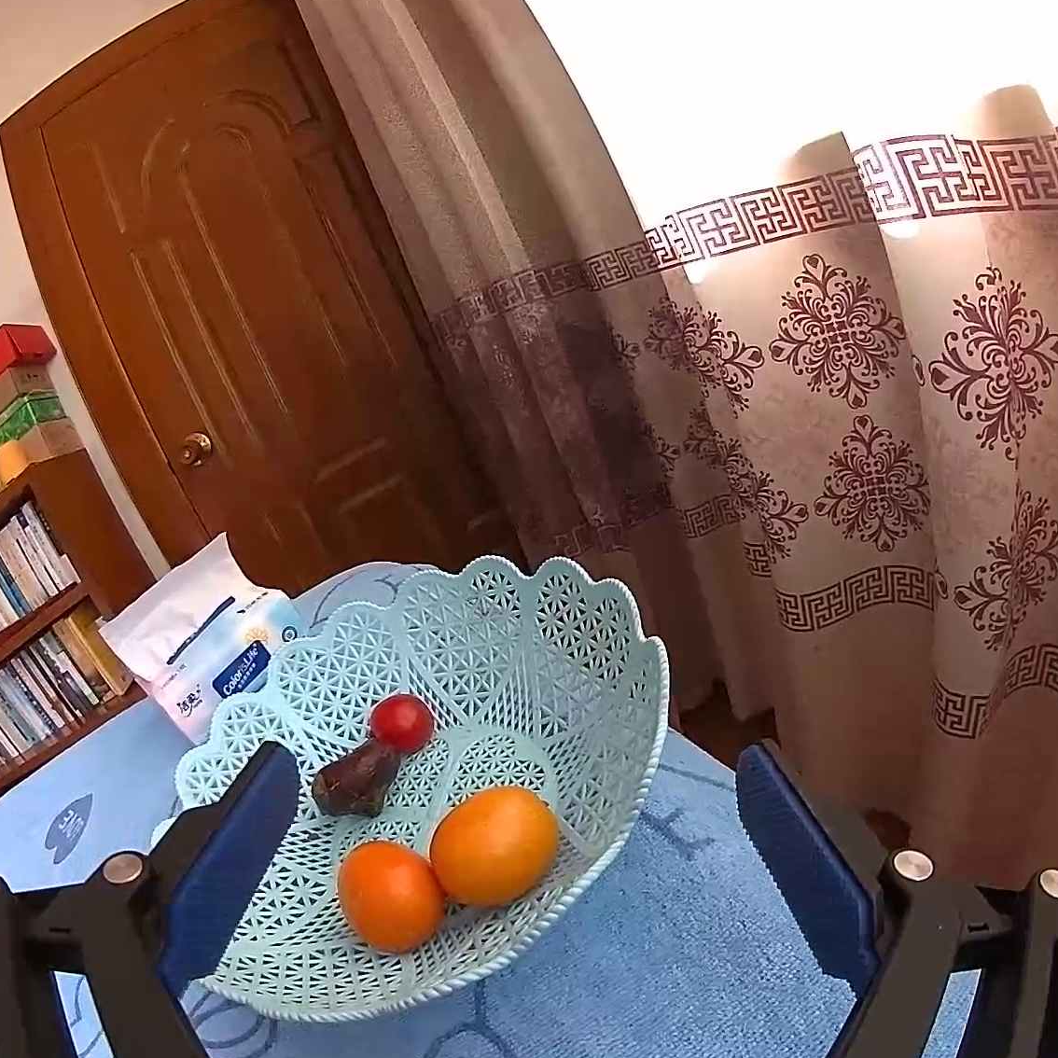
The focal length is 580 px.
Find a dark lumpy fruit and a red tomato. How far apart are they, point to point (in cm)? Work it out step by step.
Dark lumpy fruit: pixel (354, 782), depth ≈ 21.4 cm
Red tomato: pixel (400, 721), depth ≈ 24.8 cm
Difference in the image plane ≈ 2.2 cm
Depth difference = 24.8 - 21.4 = 3.4 cm
Distance = √(difference in the image plane² + depth difference²) = √(2.2² + 3.4²) = 4.0 cm
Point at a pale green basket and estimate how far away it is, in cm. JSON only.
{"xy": [520, 633], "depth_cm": 26.0}
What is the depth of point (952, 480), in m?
0.284
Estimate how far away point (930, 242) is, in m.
0.209
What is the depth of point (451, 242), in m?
0.726
